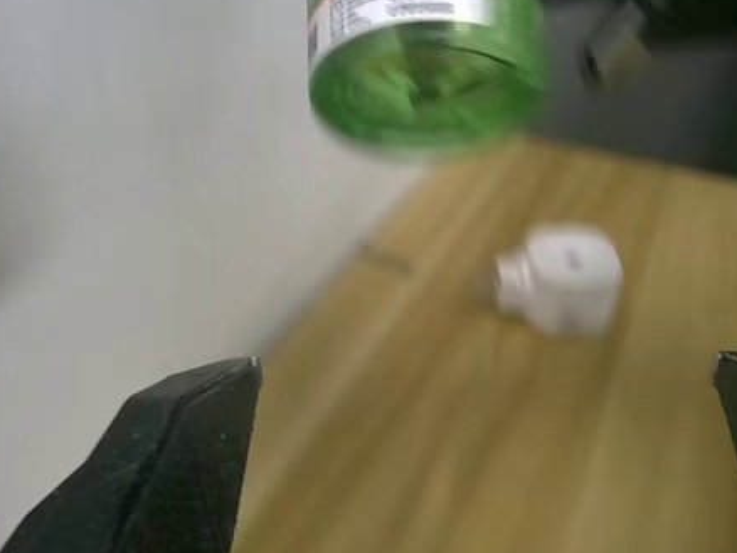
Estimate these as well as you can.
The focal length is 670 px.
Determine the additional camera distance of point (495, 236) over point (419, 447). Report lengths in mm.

roughly 153 mm

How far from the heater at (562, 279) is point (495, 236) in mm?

roughly 113 mm

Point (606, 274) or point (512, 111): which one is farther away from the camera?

point (606, 274)

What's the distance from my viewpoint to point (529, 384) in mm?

roughly 383 mm

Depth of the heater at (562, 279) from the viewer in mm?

roughly 398 mm

